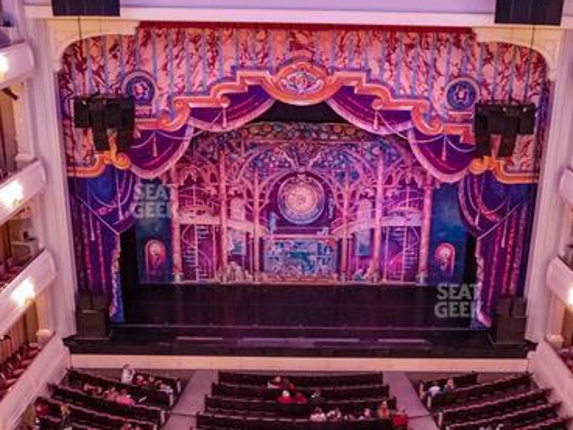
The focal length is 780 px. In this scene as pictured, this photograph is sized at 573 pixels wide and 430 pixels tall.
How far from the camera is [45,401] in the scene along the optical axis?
1444 cm

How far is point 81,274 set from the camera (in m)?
16.9

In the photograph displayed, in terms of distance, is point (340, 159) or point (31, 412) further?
point (340, 159)

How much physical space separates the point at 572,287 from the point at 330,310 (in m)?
5.56

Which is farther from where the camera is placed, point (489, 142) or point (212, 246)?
point (212, 246)

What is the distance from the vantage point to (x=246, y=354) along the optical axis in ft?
54.1

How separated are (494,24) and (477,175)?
3341 millimetres

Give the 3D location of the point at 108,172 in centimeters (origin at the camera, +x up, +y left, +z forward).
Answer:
(88, 367, 1625)

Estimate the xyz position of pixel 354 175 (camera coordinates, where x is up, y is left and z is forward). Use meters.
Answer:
(0.94, -1.61, 18.50)

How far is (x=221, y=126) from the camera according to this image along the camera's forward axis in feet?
52.0

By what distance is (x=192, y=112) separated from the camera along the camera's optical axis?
15.7 metres

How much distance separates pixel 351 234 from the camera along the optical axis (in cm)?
1894

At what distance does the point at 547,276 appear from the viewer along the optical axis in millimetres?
16071

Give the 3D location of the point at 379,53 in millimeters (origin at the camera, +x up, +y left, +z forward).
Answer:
(3140, -1810, 15245)

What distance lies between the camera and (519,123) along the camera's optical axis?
46.1 ft

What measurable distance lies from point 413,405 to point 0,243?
28.8 feet

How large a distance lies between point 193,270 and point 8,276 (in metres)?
5.24

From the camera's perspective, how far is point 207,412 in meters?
14.8

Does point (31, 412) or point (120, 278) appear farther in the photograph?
point (120, 278)

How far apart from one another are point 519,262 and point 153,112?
8.26 metres

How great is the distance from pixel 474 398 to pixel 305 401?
11.2 ft
